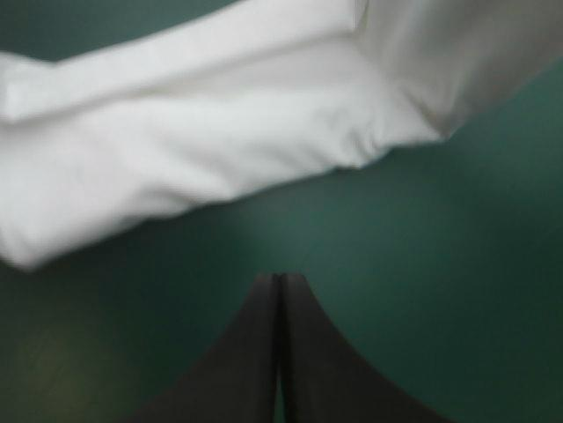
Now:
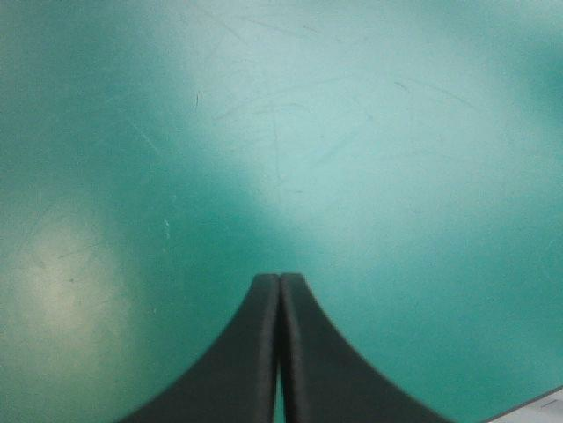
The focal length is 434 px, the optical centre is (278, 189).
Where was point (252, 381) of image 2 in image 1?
on the gripper
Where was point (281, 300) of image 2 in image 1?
on the gripper
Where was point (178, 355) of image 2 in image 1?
out of view
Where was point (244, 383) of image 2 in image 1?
on the gripper
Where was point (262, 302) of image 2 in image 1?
on the gripper
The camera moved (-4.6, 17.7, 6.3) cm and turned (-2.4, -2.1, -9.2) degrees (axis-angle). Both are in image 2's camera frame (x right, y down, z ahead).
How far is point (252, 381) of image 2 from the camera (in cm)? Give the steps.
Match in image 1: it moves with the camera, so can't triangulate
Depth by eye ≈ 6.9 cm
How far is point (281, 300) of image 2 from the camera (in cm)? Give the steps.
Match in image 1: it moves with the camera, so can't triangulate
Depth by eye ≈ 9.9 cm
